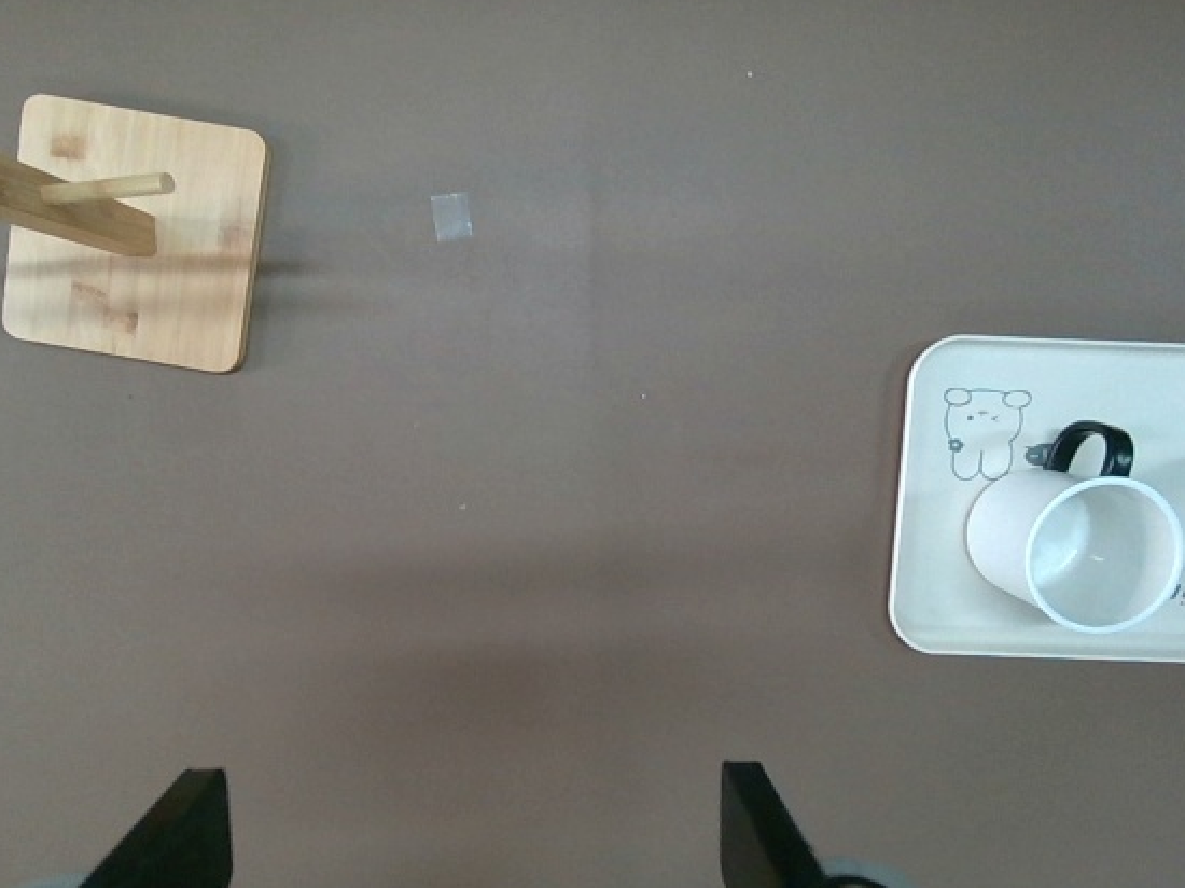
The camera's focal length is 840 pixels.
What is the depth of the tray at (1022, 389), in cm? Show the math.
Actual size ≈ 21.8 cm
Opposite edges: (1051, 655), (1061, 341)
Size in the image = √((1061 - 1051)² + (655 - 341)²) = 314 px
Depth = focal length · actual size / size in the image = 840 · 21.8 / 314 = 58.3 cm
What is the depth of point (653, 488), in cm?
57.2
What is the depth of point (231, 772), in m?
0.595
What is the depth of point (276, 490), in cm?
57.4
